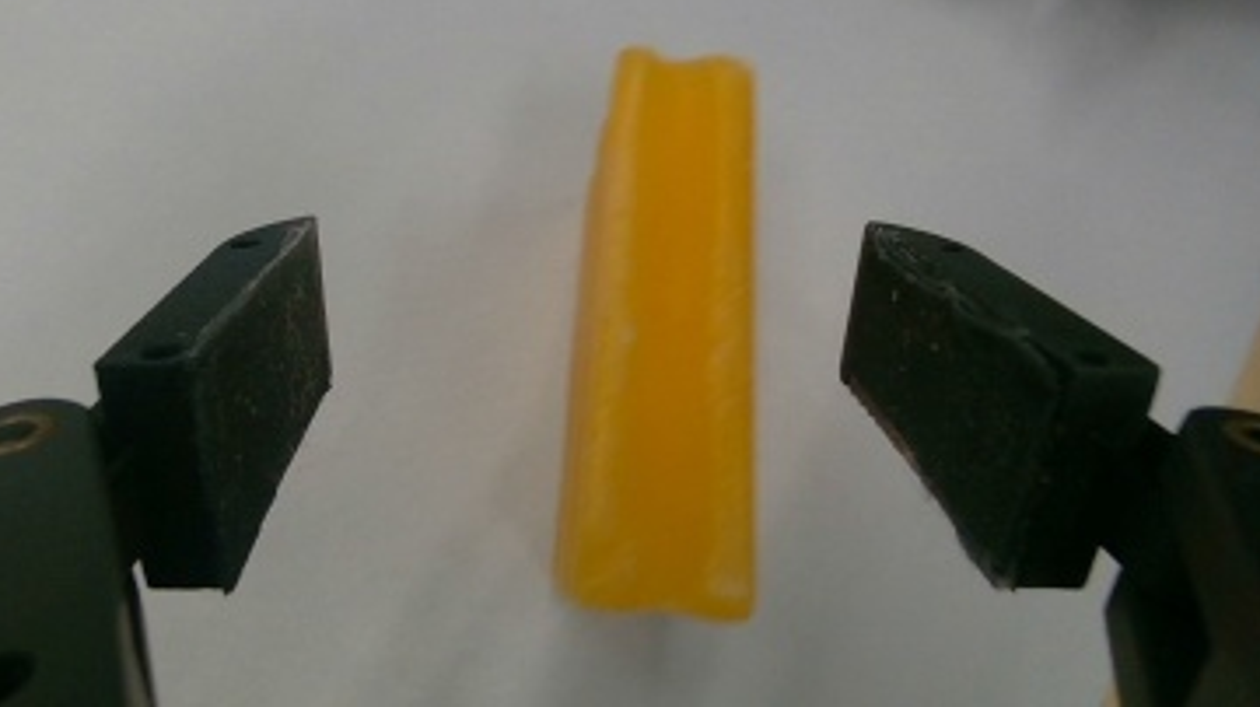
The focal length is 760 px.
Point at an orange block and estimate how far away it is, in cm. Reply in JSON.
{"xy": [656, 554], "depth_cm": 12.2}
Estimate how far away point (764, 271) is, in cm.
21.3
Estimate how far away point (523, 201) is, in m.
0.219
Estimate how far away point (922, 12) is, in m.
0.245
